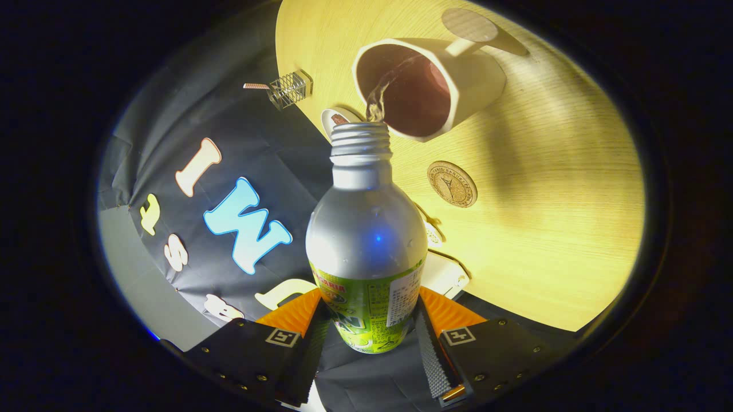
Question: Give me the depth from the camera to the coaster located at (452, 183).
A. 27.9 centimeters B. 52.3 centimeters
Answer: A. 27.9 centimeters

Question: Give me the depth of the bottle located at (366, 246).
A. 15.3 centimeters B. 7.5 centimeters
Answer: B. 7.5 centimeters

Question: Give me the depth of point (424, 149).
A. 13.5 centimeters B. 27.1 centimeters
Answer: B. 27.1 centimeters

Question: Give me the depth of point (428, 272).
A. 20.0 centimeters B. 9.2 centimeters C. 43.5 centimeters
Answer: C. 43.5 centimeters

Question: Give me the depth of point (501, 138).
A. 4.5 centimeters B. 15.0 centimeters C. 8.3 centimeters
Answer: B. 15.0 centimeters

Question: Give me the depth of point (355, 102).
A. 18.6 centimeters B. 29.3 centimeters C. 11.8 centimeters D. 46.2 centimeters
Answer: B. 29.3 centimeters

